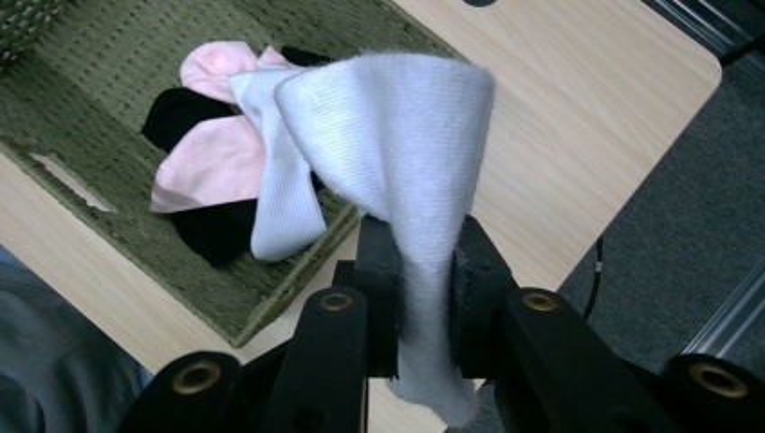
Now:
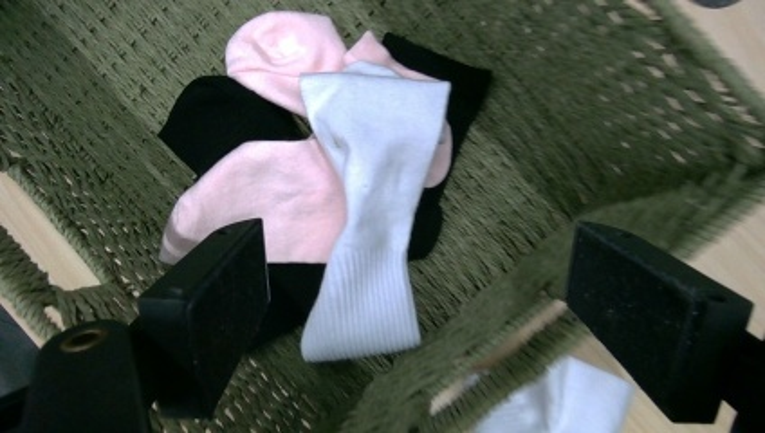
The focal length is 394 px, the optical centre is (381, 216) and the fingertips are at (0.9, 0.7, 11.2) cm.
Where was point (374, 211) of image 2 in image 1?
[282, 147]
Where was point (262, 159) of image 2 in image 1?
[211, 131]
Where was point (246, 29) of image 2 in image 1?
[192, 56]
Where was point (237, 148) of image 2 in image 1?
[194, 127]
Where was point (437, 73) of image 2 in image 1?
[315, 64]
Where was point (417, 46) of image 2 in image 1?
[304, 51]
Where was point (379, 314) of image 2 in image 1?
[297, 214]
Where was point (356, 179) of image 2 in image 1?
[268, 129]
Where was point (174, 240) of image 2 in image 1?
[159, 193]
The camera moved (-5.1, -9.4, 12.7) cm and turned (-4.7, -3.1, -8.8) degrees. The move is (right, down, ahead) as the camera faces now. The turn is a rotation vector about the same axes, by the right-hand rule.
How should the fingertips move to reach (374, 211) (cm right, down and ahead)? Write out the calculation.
In image 1: (282, 147)
Lens distortion: small
Without the rotation = (282, 147) rotated by (4.7, 3.1, 8.8) degrees = (317, 101)
Disparity in y = 101 - 211 = -110 px
Pixels from centre = 101 - 216 = -115 px
Depth = (focal length · move down - pixels from centre · move ahead) / disparity = (394 · (-9.4) - (-115) · 12.7) / (-110) = (-3703.6 - (-1460.5)) / (-110) = -2243.1 / (-110) = 20.4 cm
Right of the camera = (x - centre x) · depth / focal length = (374 - 381) · 20.4 / 394 = -0.4 cm
Down from the camera = (y - centre y) · depth / focal length = (211 - 216) · 20.4 / 394 = -0.3 cm
From the fingertips = (right, down, depth) - fingertips = (-0.4, -0.3, 20.4) - (0.9, 0.7, 11.2) = (-1.3, -1.0, 9.2) cm
Would the fingertips close on that exact spot? no
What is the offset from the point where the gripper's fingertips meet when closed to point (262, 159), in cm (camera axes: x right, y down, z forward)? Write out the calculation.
In image 1: (211, 131)
Lens distortion: small
Without the rotation = (211, 131) rotated by (4.7, 3.1, 8.8) degrees = (249, 75)
Disparity in y = 75 - 159 = -84 px
Pixels from centre = 75 - 216 = -141 px
Depth = (focal length · move down - pixels from centre · move ahead) / disparity = (394 · (-9.4) - (-141) · 12.7) / (-84) = (-3703.6 - (-1790.7)) / (-84) = -1912.9 / (-84) = 22.8 cm
Right of the camera = (x - centre x) · depth / focal length = (262 - 381) · 22.8 / 394 = -6.9 cm
Down from the camera = (y - centre y) · depth / focal length = (159 - 216) · 22.8 / 394 = -3.3 cm
From the fingertips = (right, down, depth) - fingertips = (-6.9, -3.3, 22.8) - (0.9, 0.7, 11.2) = (-7.8, -4.0, 11.6) cm
Would the fingertips close on that exact spot? no
